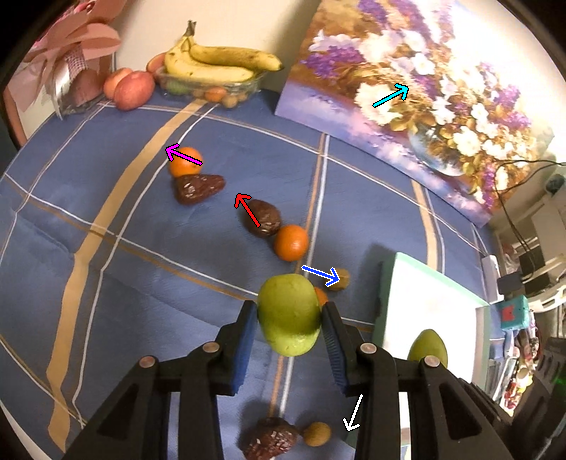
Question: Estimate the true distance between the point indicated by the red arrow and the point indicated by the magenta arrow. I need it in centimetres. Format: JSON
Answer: {"value_cm": 12.2}

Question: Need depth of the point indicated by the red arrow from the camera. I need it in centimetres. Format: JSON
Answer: {"value_cm": 23.5}

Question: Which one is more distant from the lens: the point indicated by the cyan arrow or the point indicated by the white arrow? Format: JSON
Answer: {"value": "point indicated by the cyan arrow"}

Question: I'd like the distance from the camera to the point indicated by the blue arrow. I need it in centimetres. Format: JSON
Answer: {"value_cm": 21.3}

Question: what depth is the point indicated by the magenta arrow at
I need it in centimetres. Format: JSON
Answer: {"value_cm": 23.1}

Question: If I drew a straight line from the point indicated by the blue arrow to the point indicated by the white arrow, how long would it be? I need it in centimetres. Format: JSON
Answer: {"value_cm": 16.9}

